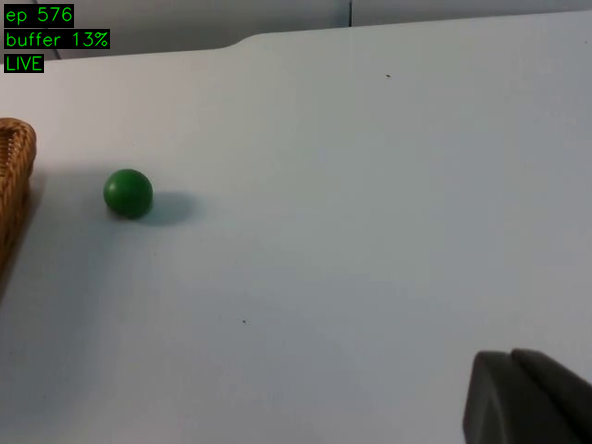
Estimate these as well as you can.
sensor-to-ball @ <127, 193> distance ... 19.8 inches.
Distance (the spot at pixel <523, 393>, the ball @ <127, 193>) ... 17.8 inches.
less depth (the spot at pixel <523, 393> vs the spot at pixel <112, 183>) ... The spot at pixel <523, 393>.
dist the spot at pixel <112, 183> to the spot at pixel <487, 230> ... 13.1 inches.
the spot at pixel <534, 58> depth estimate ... 26.4 inches.
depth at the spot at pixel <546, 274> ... 18.0 inches.
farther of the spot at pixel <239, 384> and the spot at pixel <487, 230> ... The spot at pixel <487, 230>.
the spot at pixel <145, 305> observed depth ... 18.0 inches.
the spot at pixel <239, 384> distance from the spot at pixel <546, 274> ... 10.2 inches.
